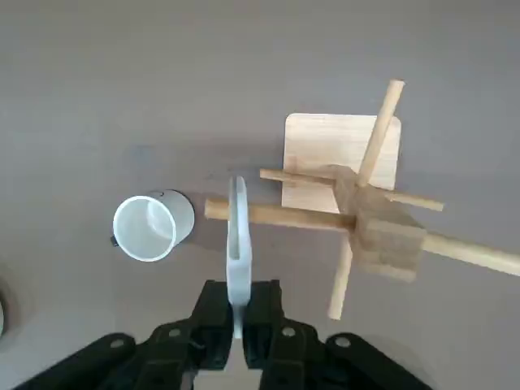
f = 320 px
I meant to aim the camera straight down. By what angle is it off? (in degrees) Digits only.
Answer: 14
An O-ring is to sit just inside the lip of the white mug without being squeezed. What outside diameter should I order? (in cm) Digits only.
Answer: 8.8
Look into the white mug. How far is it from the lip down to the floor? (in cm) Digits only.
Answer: 8.1
